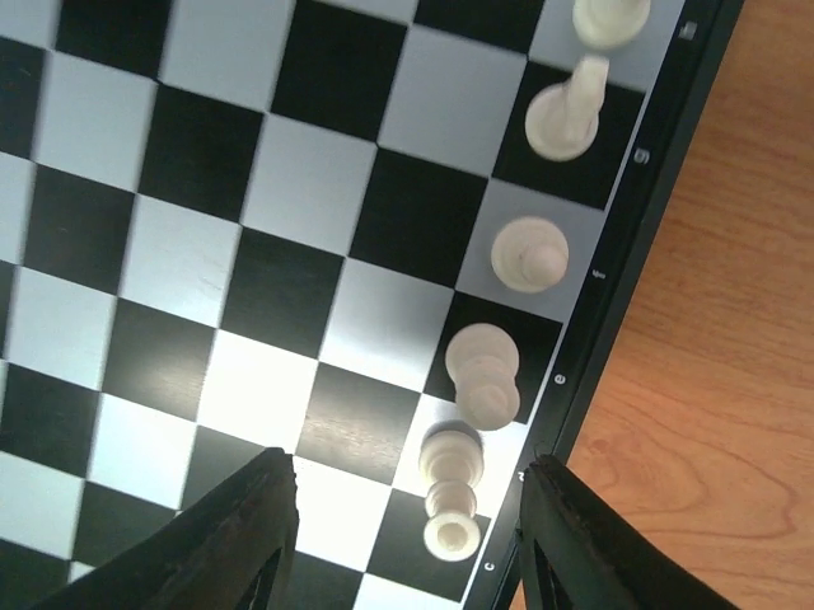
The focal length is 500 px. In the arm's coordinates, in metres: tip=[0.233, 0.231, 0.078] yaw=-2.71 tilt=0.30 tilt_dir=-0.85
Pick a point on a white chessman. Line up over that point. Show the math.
White chessman: at (606, 24)
Spot straight below the gripper: (429, 393)
Offset right in the image ≈ 0.041 m
Offset up in the image ≈ 0.096 m
Image right, in the arm's axes = (cos(yaw), sin(yaw)) = (cos(-2.71), sin(-2.71)) = (-0.908, -0.418)
Image up, in the arm's axes = (-sin(yaw), cos(yaw)) = (0.418, -0.908)
Move = offset right · image right + offset up · image up = 0.041 · (-0.908, -0.418) + 0.096 · (0.418, -0.908) = (0.003, -0.104) m
Goal = tip + move = (0.233, 0.231) + (0.003, -0.104) = (0.236, 0.127) m
Distance to move = √(0.003² + (-0.104)²) = 0.104 m
Already lined up (within 0.02 m)? 0.104 ≥ 0.02, so no
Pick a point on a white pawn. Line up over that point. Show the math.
White pawn: at (529, 248)
Spot straight below the gripper: (429, 393)
Offset right in the image ≈ 0.022 m
Offset up in the image ≈ 0.044 m
Image right, in the arm's axes = (cos(yaw), sin(yaw)) = (cos(-2.71), sin(-2.71)) = (-0.908, -0.418)
Image up, in the arm's axes = (-sin(yaw), cos(yaw)) = (0.418, -0.908)
Move = offset right · image right + offset up · image up = 0.022 · (-0.908, -0.418) + 0.044 · (0.418, -0.908) = (-0.002, -0.049) m
Goal = tip + move = (0.233, 0.231) + (-0.002, -0.049) = (0.231, 0.182) m
Distance to move = √((-0.002)² + (-0.049)²) = 0.049 m
Already lined up (within 0.02 m)? 0.049 ≥ 0.02, so no
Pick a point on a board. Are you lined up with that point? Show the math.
Board: at (258, 196)
Spot straight below the gripper: (429, 393)
Offset right in the image ≈ -0.049 m
Offset up in the image ≈ 0.057 m
Image right, in the arm's axes = (cos(yaw), sin(yaw)) = (cos(-2.71), sin(-2.71)) = (-0.908, -0.418)
Image up, in the arm's axes = (-sin(yaw), cos(yaw)) = (0.418, -0.908)
Move = offset right · image right + offset up · image up = -0.049 · (-0.908, -0.418) + 0.057 · (0.418, -0.908) = (0.068, -0.031) m
Goal = tip + move = (0.233, 0.231) + (0.068, -0.031) = (0.301, 0.200) m
Distance to move = √(0.068² + (-0.031)²) = 0.075 m
Lined up (within 0.02 m)? 0.075 ≥ 0.02, so no
